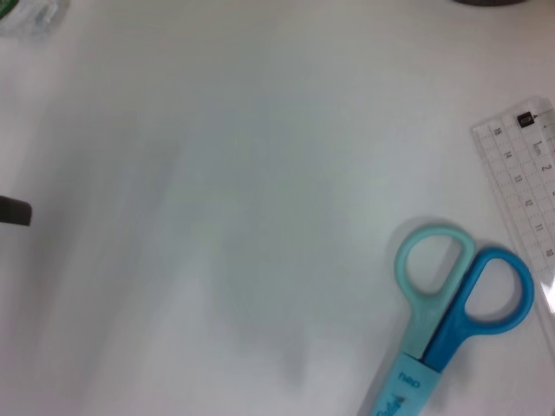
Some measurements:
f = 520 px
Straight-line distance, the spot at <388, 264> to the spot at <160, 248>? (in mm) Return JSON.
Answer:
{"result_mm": 107}
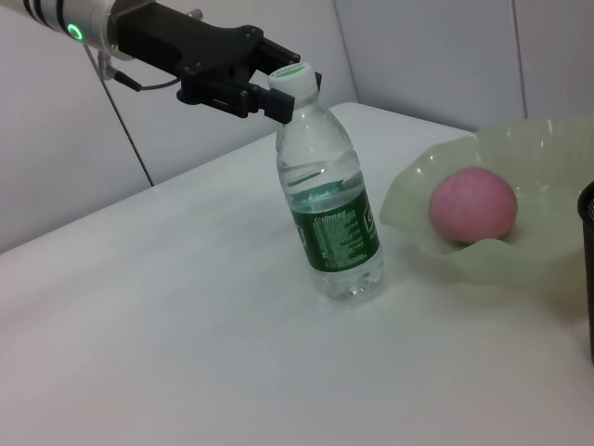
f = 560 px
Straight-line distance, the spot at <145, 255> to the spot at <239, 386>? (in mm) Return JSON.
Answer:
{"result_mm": 278}
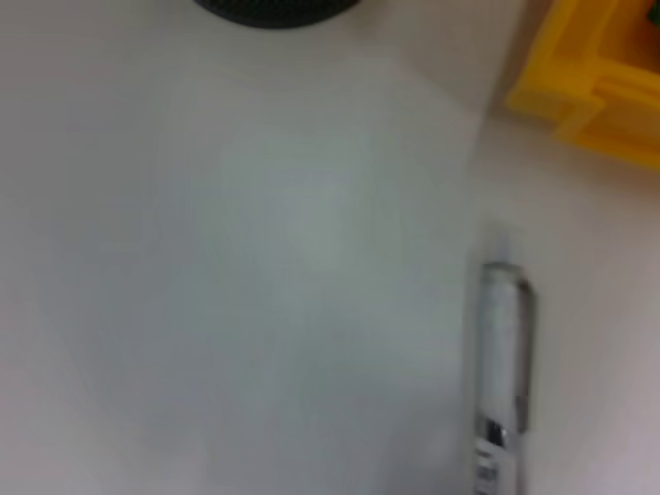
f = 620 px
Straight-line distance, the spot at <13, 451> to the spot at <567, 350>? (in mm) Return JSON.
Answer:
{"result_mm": 167}
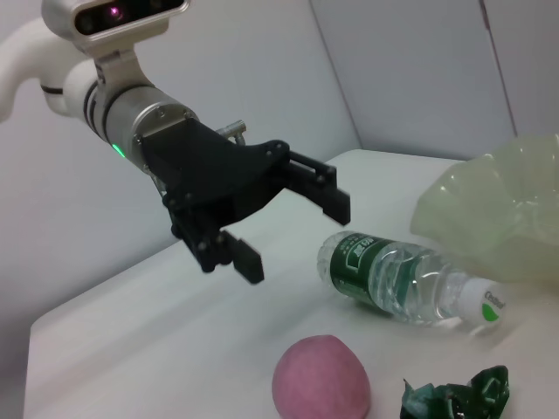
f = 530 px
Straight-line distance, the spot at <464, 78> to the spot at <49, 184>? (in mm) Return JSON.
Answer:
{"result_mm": 590}
